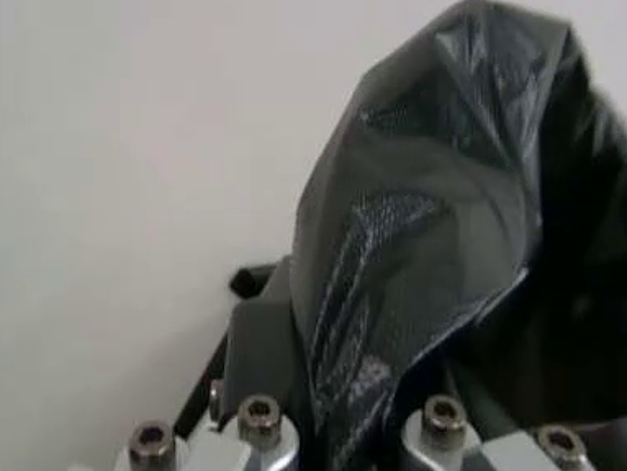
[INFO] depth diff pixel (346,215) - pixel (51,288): -235 mm
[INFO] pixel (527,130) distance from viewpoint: 117 mm
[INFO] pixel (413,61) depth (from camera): 119 mm
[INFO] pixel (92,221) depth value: 344 mm
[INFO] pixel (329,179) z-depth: 113 mm
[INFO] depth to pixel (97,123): 334 mm
